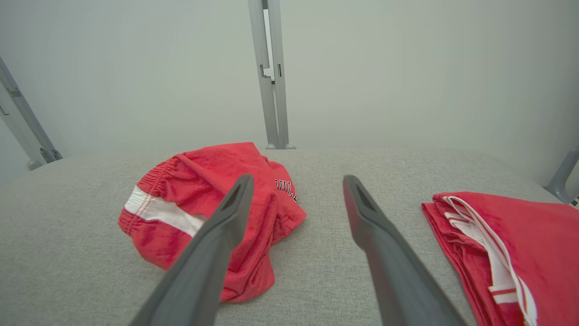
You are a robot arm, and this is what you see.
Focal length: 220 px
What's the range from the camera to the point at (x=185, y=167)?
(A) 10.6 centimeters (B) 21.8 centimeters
B
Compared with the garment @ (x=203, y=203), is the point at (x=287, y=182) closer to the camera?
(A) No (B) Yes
A
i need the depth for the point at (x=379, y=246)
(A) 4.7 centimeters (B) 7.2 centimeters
B
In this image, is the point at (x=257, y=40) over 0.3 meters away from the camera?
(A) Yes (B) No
A
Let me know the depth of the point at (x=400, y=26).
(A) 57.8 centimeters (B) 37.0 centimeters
A
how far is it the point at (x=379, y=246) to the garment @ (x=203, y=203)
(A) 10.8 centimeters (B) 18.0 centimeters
B
